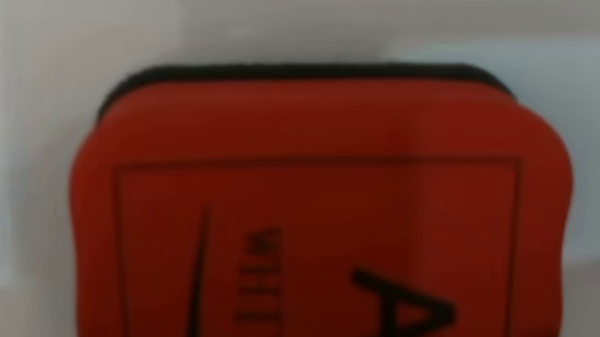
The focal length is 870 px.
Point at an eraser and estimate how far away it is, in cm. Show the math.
Pixel: (316, 297)
Edge pixels: (78, 297), (561, 297)
Size in pixels = 561 - 78 = 483 px
Physical size: about 5.0 cm
Depth = focal length * physical size / size in pixels = 870 * 5.0 / 483 = 9.0 cm
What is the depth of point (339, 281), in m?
0.089
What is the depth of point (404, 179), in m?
0.087
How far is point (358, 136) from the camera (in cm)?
8.6
